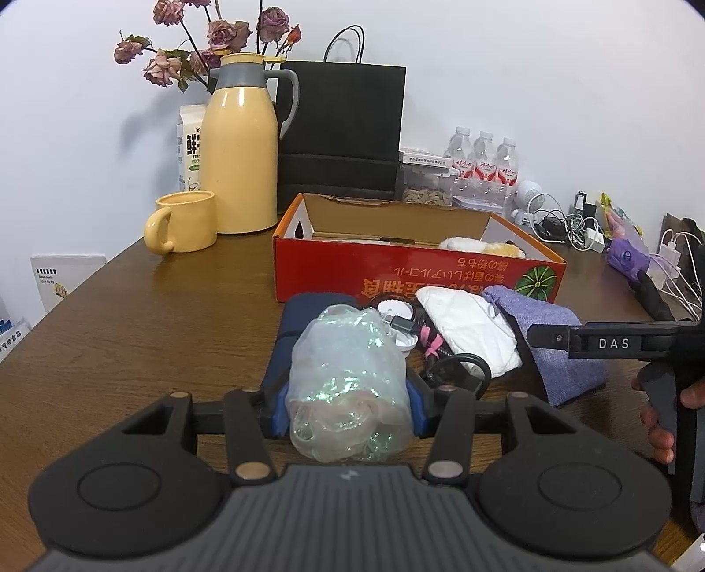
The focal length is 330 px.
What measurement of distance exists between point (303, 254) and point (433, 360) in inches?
6.02

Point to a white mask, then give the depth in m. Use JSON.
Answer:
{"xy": [467, 330], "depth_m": 0.265}

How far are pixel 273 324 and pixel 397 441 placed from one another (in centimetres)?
21.3

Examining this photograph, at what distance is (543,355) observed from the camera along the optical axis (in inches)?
8.96

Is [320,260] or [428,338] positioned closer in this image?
[428,338]

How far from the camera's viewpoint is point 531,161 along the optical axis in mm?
722

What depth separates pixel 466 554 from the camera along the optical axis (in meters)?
0.04

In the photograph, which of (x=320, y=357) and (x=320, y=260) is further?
(x=320, y=260)

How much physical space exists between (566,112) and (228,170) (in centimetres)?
85.6

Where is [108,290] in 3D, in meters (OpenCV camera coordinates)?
(-0.304, -0.004, 0.330)

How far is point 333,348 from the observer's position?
127mm

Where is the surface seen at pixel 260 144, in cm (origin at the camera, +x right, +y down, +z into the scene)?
(-14.6, -24.2, 47.9)

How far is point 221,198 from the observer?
0.49 metres

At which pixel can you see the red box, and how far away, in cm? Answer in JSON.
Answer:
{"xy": [410, 282], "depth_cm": 32.6}

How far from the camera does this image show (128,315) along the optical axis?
29.0 centimetres

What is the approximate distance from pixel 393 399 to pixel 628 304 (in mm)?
554

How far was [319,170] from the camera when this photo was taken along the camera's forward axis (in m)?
0.62

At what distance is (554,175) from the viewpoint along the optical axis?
2.421 feet

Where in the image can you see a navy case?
(289,335)

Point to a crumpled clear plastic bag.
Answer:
(348, 383)

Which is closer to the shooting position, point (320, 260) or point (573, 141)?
point (320, 260)

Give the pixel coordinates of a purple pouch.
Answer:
[560, 352]
